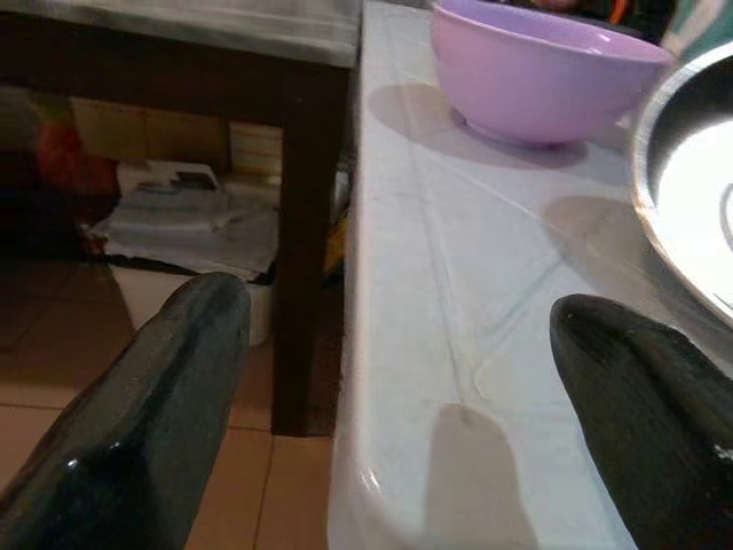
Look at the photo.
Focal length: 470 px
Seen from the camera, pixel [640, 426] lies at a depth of 71 millimetres.
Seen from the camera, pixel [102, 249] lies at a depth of 882 millimetres.
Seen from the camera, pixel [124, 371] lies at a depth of 65 millimetres.
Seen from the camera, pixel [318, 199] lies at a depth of 549 millimetres.
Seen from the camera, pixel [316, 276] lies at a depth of 633 millimetres.
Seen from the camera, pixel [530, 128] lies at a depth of 263 millimetres.
